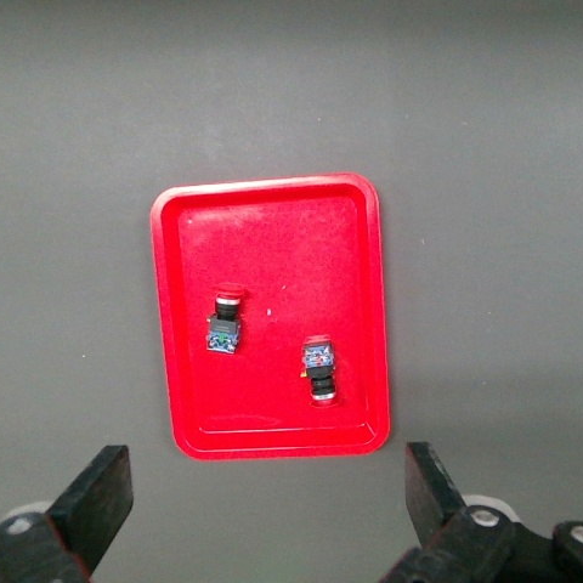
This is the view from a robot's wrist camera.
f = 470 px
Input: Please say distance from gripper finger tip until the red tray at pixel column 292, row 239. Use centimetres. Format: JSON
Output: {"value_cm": 42.4}
